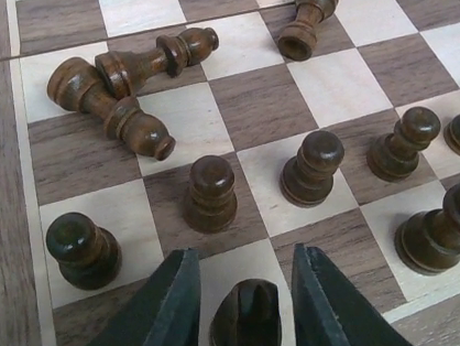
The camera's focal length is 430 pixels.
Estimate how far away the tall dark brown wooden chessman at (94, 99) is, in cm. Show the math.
True span ≈ 4.3 cm
Edges: (55, 70), (167, 154)
Span in the image = sqrt((167 - 55)^2 + (154 - 70)^2) = 140 px
Distance = focal length * true span / span in the image = 430 * 4.3 / 140 = 13.2 cm
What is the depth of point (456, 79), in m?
0.167
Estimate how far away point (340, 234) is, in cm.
13.0
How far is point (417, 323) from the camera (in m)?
0.118
